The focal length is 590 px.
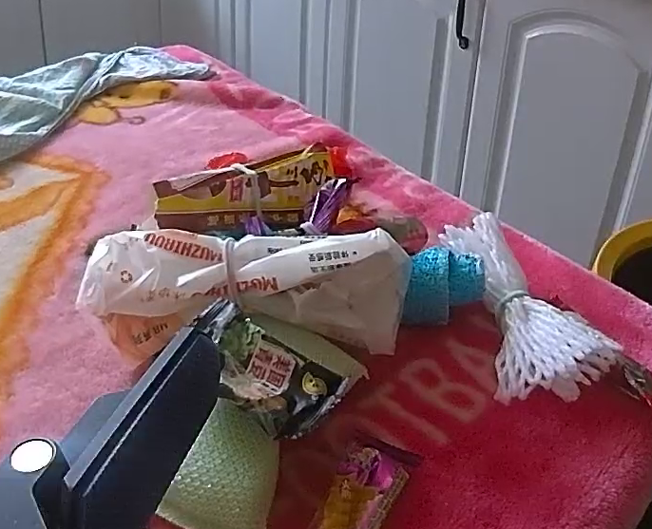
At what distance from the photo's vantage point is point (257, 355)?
26.6 centimetres

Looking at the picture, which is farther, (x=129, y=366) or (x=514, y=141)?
(x=514, y=141)

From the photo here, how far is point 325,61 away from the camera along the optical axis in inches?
49.78

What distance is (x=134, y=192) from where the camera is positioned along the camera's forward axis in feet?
1.55

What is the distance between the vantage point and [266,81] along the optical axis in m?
1.47

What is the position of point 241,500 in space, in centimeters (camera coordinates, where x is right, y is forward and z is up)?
(-3.8, 22.5, -9.7)

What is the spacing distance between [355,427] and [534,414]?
9.3cm

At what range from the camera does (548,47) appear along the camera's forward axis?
847 mm

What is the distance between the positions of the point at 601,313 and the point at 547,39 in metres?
0.66

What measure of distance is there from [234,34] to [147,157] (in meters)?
1.11

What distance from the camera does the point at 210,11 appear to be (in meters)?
1.54

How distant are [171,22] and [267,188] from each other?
161.9cm

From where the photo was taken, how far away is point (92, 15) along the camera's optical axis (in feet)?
5.25

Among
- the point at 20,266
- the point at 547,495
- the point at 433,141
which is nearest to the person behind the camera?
the point at 547,495

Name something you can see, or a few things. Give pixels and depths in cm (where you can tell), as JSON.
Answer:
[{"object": "tied white plastic bag", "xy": [253, 281], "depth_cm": 29.5}, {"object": "dark green wrapper", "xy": [281, 381], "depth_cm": 26.0}, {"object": "blue foam roll", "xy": [441, 286], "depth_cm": 32.4}, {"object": "pink blanket-covered table", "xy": [508, 522], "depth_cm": 23.7}, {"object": "brown packet", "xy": [253, 191], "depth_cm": 35.4}, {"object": "white foam net", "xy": [528, 322]}]

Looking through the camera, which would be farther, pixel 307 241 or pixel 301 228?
pixel 301 228

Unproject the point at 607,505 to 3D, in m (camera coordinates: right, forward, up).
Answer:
(0.126, 0.239, -0.120)

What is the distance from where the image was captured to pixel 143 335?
1.009 ft
